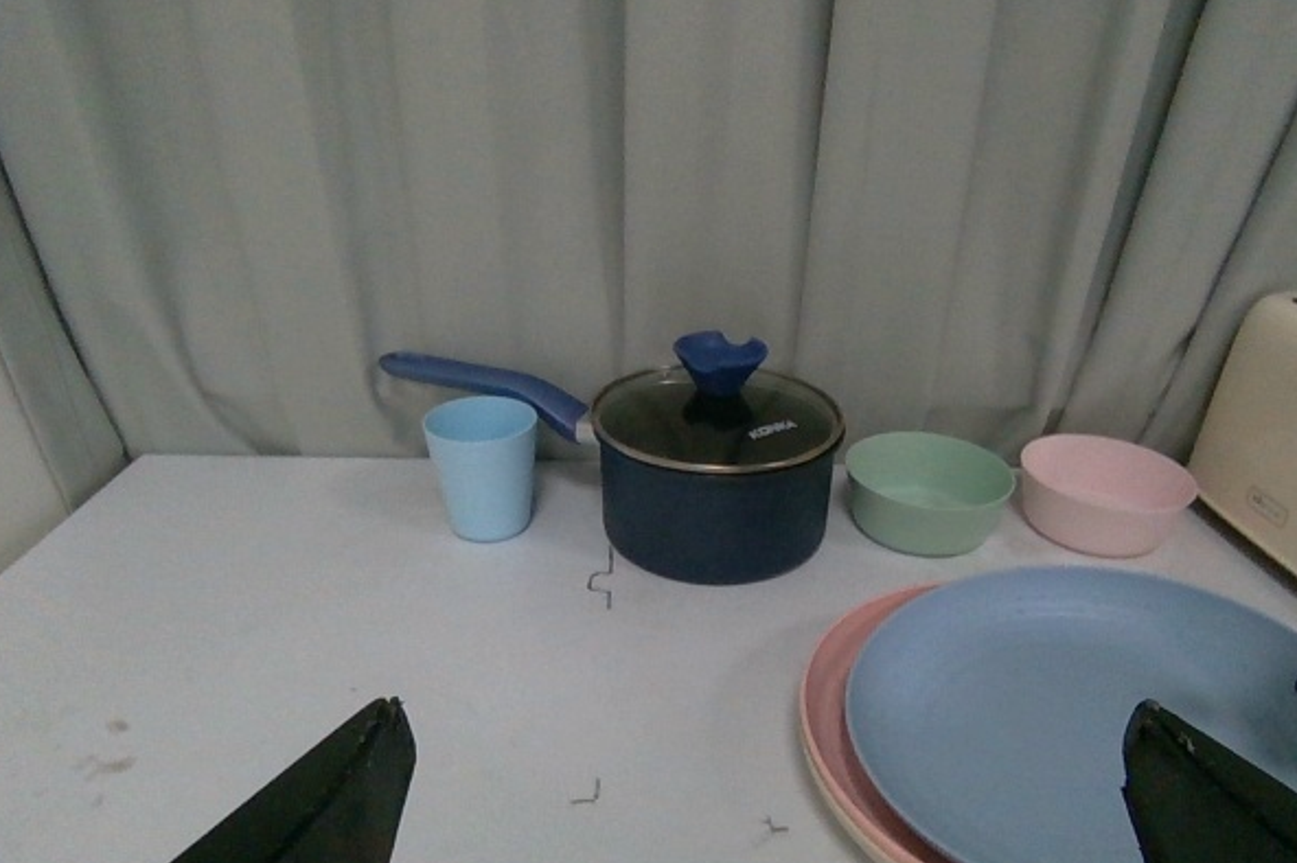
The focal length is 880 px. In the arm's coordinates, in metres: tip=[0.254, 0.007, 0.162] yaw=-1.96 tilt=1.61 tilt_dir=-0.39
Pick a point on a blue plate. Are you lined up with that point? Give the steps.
Blue plate: at (1087, 719)
Where the gripper would land, going straight down: below the image
Error right in the image: about 0.216 m
Error up in the image: about 0.271 m
Image right, in the arm's axes = (cos(yaw), sin(yaw)) = (cos(-1.96), sin(-1.96)) = (-0.379, -0.925)
Image up, in the arm's axes = (-sin(yaw), cos(yaw)) = (0.925, -0.379)
Move = error right * image right + error up * image up = 0.216 * (-0.379, -0.925) + 0.271 * (0.925, -0.379) = (0.169, -0.303) m
Goal = tip + move = (0.254, 0.007) + (0.169, -0.303) = (0.423, -0.296) m
Length of the move = sqrt(0.169^2 + (-0.303)^2) = 0.347 m
Lined up (within 0.02 m)? 0.347 >= 0.02, so no
